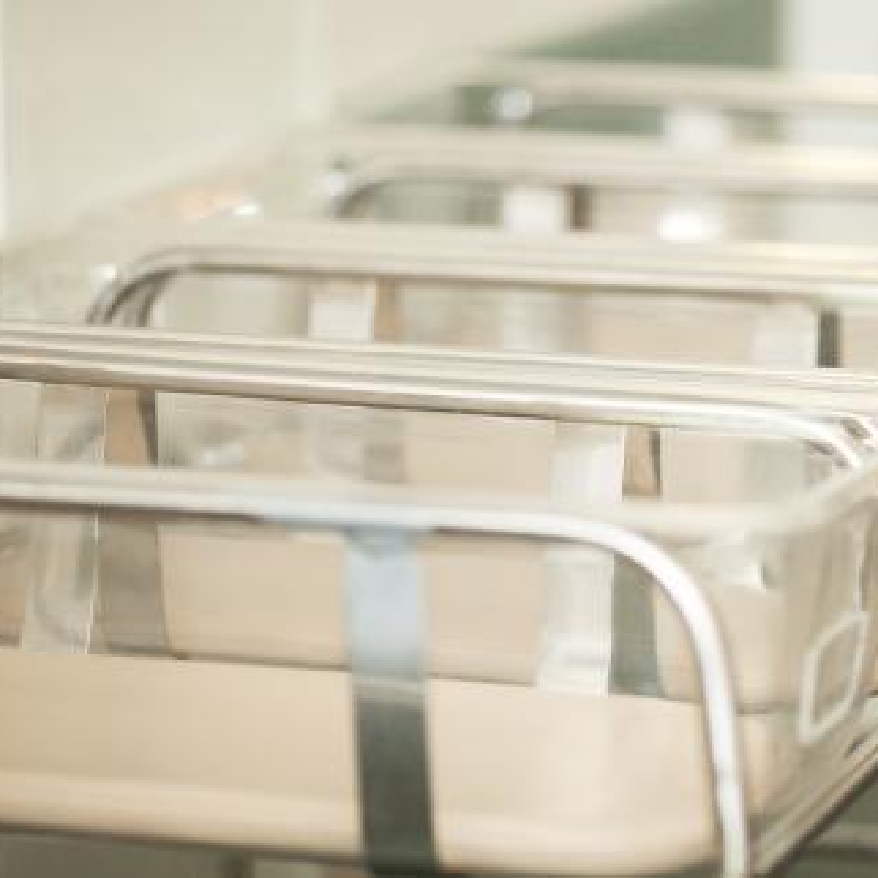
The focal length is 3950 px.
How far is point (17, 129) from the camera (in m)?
3.638
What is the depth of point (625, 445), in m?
2.978
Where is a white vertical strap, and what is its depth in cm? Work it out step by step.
Pixel: (582, 565)
Edge pixels: (573, 688), (590, 426)
Size in the image = sqrt((590 - 573)^2 + (688 - 426)^2) = 263 px
Real size ≈ 19.0 cm
Depth = focal length * real size / size in the image = 3950 * 19.0 / 263 = 285.4 cm
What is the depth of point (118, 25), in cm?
386.6
